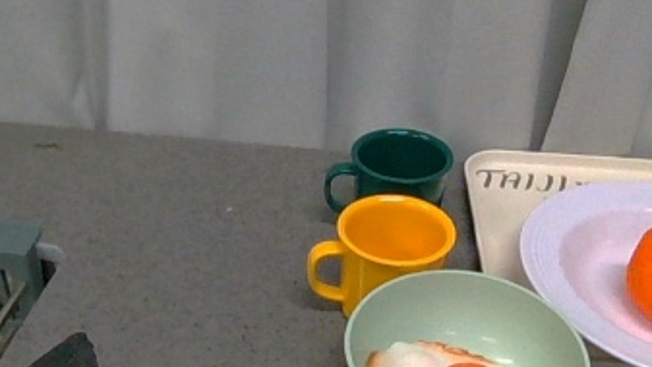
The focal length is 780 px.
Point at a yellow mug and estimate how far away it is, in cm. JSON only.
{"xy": [393, 234], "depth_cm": 52.3}
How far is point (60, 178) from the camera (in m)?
0.66
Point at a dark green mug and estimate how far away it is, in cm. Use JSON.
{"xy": [397, 161], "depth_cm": 60.4}
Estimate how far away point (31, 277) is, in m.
0.58
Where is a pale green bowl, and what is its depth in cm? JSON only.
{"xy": [474, 311], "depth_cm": 47.4}
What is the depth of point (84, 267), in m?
0.56
